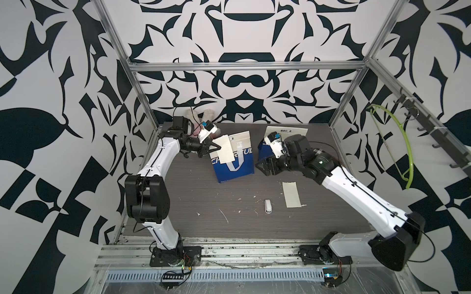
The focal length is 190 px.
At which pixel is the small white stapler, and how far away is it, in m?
(268, 209), 0.847 m
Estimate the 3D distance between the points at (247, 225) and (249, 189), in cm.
17.6
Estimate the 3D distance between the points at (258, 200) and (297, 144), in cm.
45.1
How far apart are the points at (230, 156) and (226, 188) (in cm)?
20.2
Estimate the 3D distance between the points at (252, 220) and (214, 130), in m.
0.45
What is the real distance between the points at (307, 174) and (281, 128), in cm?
37.0
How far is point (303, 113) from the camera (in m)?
1.21
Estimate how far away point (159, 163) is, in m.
0.53
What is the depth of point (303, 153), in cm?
56.0
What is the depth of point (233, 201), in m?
0.91
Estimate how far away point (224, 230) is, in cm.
82.4
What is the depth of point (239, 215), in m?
0.86
